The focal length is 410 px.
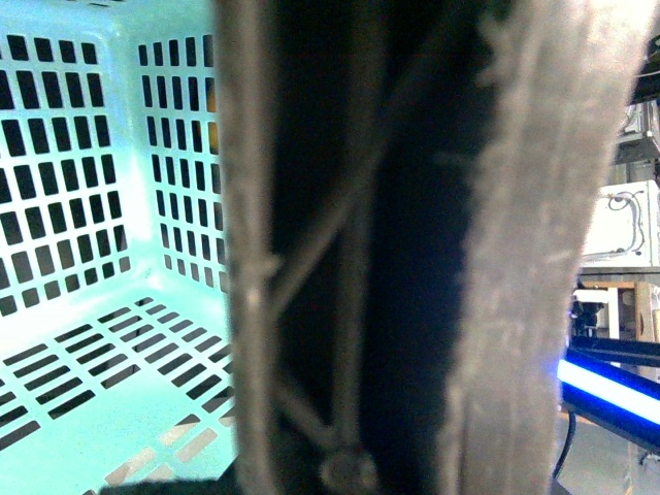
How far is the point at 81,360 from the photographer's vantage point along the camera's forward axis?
0.287 meters

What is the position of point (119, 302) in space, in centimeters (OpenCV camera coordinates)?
(-16.4, 3.8, 31.8)

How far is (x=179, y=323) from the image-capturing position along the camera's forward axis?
1.029 ft

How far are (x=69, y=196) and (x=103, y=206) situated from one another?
0.025m

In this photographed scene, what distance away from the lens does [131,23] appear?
0.260 meters

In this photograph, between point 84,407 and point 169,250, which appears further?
point 169,250

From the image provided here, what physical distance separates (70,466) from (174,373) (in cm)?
7.1

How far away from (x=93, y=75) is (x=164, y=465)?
24.6 centimetres

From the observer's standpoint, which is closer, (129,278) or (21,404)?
(21,404)

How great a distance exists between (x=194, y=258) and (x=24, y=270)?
0.108 m

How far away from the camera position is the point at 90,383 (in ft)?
0.822

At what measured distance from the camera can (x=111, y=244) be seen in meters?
0.313

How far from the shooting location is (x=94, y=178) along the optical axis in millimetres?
289

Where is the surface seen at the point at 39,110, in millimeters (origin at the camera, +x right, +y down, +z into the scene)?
(-178, -88, 251)

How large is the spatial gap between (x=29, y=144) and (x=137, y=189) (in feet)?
0.243

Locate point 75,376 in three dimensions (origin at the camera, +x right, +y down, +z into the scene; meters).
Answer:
(-0.159, 0.077, 0.255)

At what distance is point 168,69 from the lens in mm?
265

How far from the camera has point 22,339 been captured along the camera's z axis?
274 millimetres

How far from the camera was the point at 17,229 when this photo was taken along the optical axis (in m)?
0.260

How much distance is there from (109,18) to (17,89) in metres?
0.072
